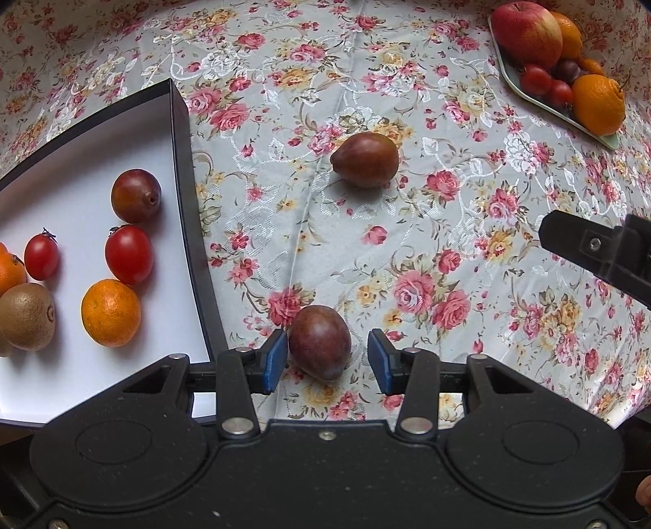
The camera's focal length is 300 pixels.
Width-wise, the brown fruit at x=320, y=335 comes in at 3.5 centimetres.
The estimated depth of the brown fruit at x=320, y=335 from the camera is 15.1 centimetres.
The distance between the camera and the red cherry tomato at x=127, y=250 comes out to 15.1 centimetres.
